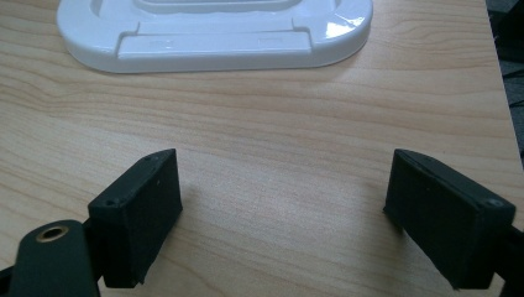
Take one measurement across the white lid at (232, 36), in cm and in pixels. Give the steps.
Actual span ~ 15.2 cm
Edge pixels: (63, 36), (367, 36)
Span in pixels = 367 - 63 = 304 px
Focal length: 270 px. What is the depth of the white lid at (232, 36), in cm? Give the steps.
Depth = focal length * actual span / span in pixels = 270 * 15.2 / 304 = 13.5 cm
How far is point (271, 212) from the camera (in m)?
0.10
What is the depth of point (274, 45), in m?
0.13
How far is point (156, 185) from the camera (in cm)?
7.1
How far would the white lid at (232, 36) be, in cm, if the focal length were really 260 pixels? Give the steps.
Depth = focal length * actual span / span in pixels = 260 * 15.2 / 304 = 13.0 cm
